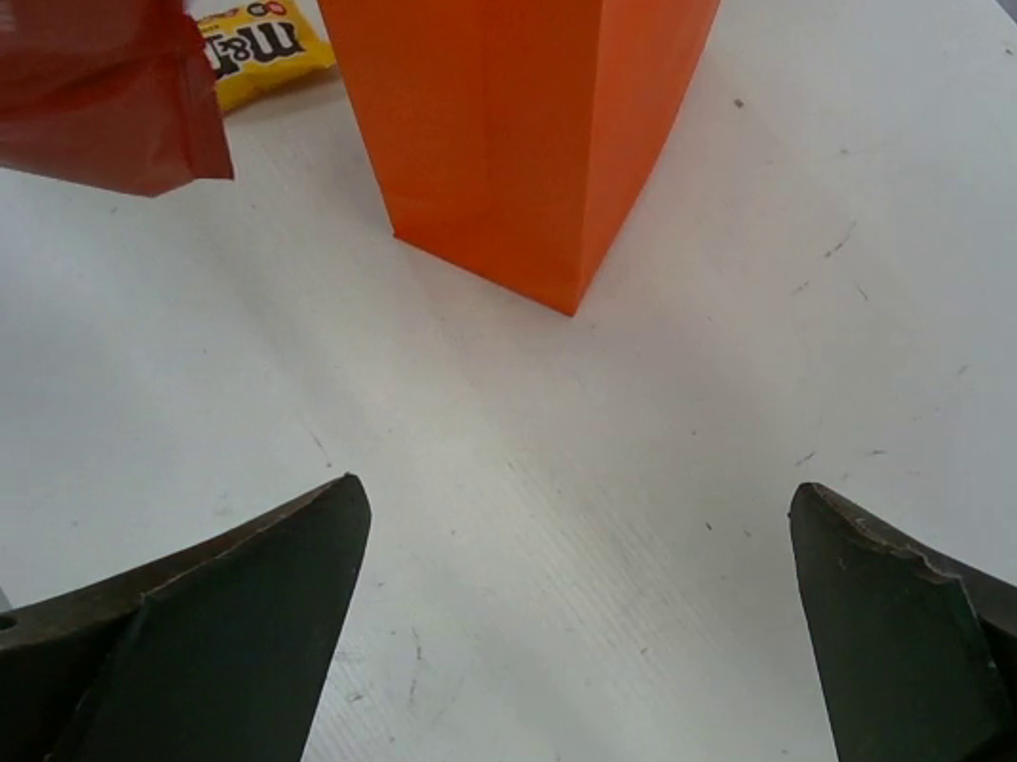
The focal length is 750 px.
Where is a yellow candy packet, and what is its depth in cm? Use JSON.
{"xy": [263, 46], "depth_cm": 41.0}
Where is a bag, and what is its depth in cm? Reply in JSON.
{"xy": [518, 82], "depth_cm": 25.6}
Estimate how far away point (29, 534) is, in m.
0.356
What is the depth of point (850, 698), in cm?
11.6
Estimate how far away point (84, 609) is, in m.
0.082
